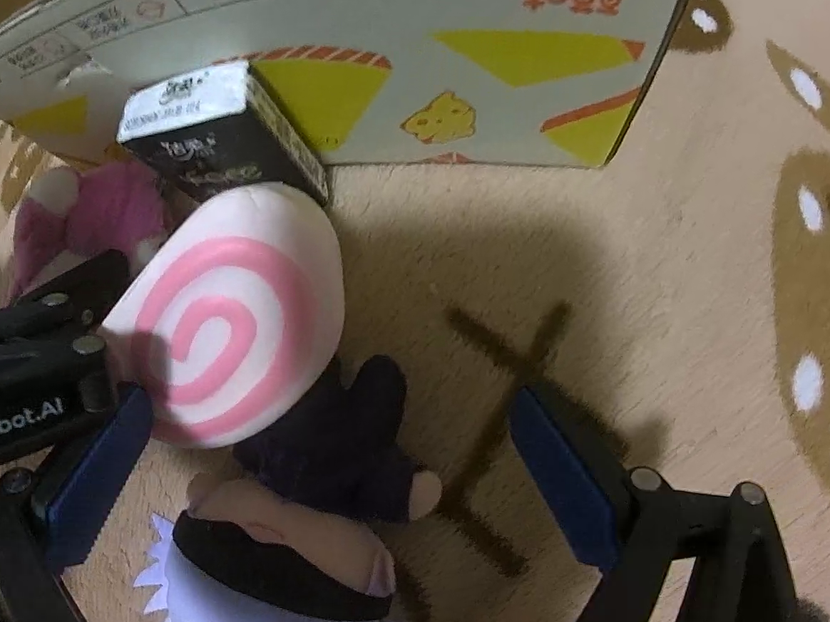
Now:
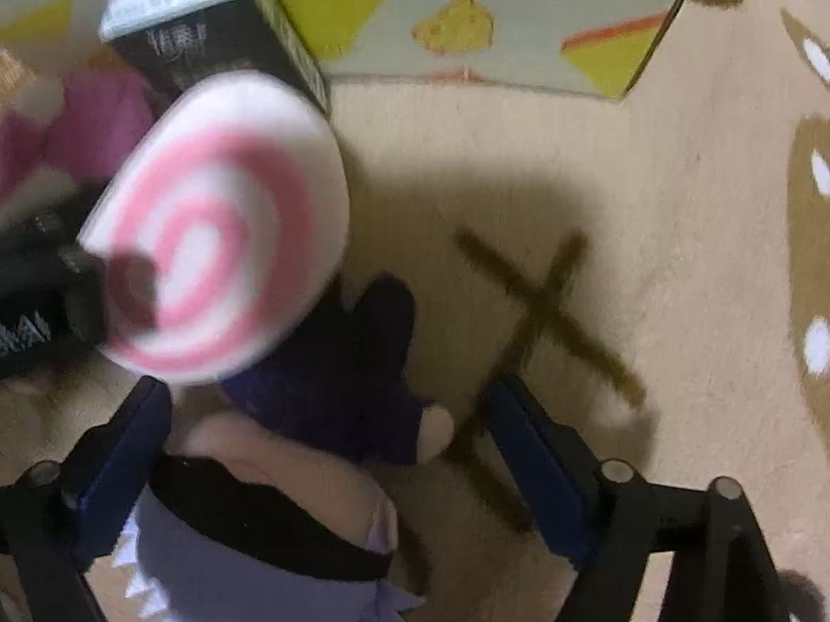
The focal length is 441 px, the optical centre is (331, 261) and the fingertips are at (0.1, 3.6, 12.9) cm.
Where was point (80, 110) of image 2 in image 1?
[102, 203]
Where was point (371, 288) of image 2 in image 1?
[367, 366]
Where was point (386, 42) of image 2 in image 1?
[378, 135]
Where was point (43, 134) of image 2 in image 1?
[63, 224]
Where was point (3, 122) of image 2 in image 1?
[24, 212]
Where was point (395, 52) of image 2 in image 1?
[387, 143]
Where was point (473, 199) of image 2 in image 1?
[463, 277]
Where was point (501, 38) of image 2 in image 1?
[483, 125]
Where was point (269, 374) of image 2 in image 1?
[278, 445]
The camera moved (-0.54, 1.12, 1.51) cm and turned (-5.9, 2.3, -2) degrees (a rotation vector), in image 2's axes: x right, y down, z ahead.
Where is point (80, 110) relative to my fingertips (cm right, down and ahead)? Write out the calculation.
Same point in image 1: (102, 203)
Lens distortion: too large to triangulate
Estimated depth ≈ 11.9 cm
Right of the camera ≈ -8.1 cm
Down from the camera ≈ -4.9 cm
Offset = (right, down, depth) - fingertips = (-8.1, -4.9, 11.9) - (0.1, 3.6, 12.9) = (-8.2, -8.5, -1.0) cm
Between the fingers? no
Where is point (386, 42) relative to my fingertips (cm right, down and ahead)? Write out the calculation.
Same point in image 1: (378, 135)
Lens distortion: too large to triangulate
Estimated depth ≈ 12.4 cm
Right of the camera ≈ 1.7 cm
Down from the camera ≈ -6.8 cm
Offset = (right, down, depth) - fingertips = (1.7, -6.8, 12.4) - (0.1, 3.6, 12.9) = (1.6, -10.4, -0.5) cm
Between the fingers? no
